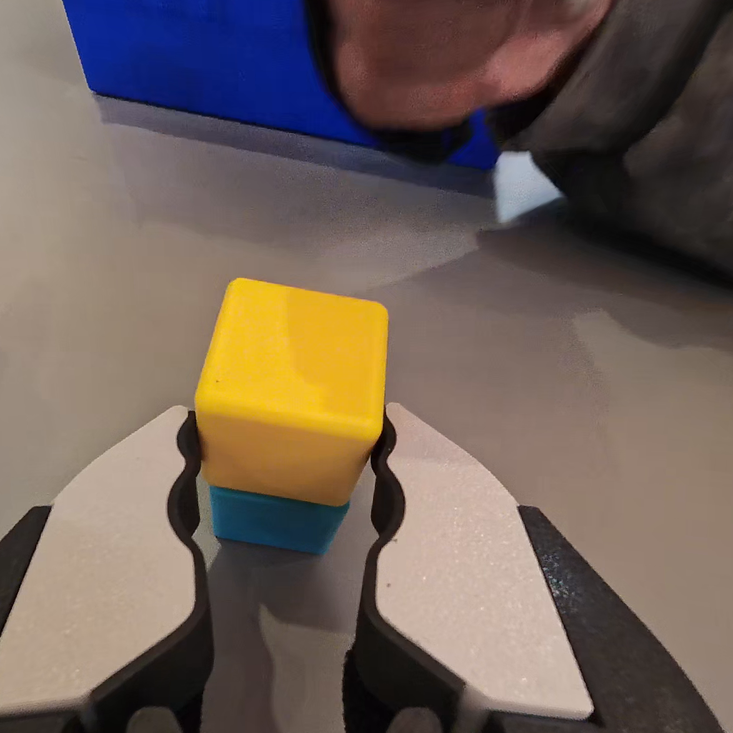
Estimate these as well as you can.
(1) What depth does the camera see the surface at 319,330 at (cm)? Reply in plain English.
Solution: Measured from the camera, the surface at 319,330 is 12.4 cm away.
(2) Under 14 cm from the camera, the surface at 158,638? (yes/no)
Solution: Yes.
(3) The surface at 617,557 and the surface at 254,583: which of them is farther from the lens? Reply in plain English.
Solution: In terms of distance to the camera, between the surface at 617,557 and the surface at 254,583 the larger belongs to the surface at 617,557.
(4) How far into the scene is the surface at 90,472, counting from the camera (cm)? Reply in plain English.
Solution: The z-distance from the camera to the surface at 90,472 is 9.0 cm.
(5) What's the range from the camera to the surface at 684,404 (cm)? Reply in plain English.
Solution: Measured from the camera, the surface at 684,404 is 26.2 cm away.
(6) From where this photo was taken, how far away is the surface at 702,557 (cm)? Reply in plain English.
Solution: The photo places the surface at 702,557 at a depth of 20.8 cm.
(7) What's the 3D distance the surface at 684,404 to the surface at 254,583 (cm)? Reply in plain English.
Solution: The distance separating the surface at 684,404 and the surface at 254,583 is roughly 21.8 cm.
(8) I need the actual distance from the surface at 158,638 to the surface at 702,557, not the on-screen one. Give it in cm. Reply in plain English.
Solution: The direct distance between the surface at 158,638 and the surface at 702,557 works out to 21.8 cm.
